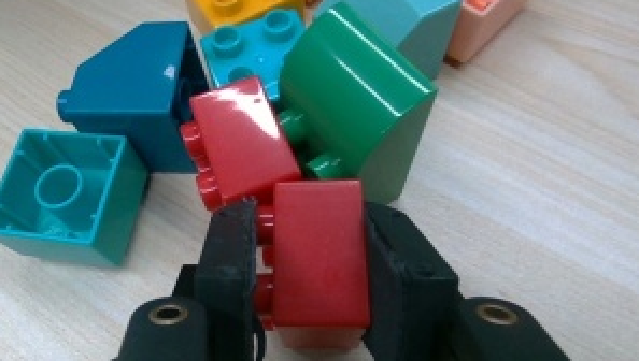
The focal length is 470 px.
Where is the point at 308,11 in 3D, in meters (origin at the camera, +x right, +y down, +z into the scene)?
(-0.004, -0.061, 0.174)

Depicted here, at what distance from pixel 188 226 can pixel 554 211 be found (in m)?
0.104

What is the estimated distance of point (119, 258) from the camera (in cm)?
12.3

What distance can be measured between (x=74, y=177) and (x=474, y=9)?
12.0 centimetres

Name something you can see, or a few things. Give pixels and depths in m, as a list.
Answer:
- red brick [323,273]: 0.079 m

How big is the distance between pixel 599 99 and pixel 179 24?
12.9cm

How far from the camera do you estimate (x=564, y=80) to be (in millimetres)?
159

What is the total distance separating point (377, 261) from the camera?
75mm

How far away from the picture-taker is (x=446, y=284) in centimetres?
6.7

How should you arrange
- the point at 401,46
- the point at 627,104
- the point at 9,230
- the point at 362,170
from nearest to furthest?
the point at 362,170 < the point at 9,230 < the point at 401,46 < the point at 627,104

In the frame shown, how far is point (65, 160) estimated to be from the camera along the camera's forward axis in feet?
0.420

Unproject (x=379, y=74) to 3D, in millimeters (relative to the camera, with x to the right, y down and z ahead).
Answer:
(12, -22, 100)

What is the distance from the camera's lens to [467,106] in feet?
0.507

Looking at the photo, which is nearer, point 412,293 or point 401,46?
point 412,293

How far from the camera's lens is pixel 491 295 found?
0.126 m

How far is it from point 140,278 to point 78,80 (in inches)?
2.24

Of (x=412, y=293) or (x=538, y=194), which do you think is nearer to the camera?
(x=412, y=293)

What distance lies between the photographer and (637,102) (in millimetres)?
155
